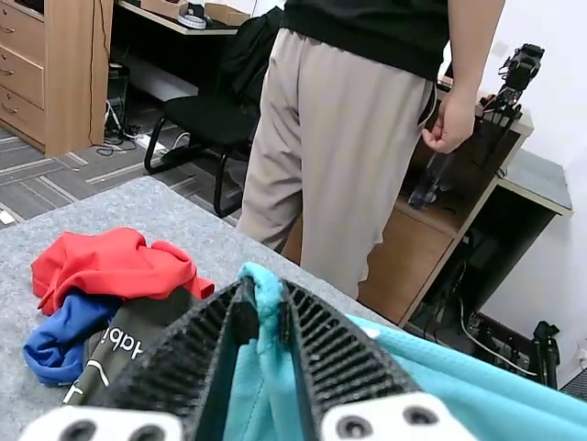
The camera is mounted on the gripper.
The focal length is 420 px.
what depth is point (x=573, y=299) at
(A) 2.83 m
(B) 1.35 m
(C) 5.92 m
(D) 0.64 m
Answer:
B
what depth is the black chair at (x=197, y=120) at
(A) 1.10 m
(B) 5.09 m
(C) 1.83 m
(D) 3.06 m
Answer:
C
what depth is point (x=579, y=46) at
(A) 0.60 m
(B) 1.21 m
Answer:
B
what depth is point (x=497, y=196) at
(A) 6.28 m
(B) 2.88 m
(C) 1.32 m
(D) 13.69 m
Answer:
C
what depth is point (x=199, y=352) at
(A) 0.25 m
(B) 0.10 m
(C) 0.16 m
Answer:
B
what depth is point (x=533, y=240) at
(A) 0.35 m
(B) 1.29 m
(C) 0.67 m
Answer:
B
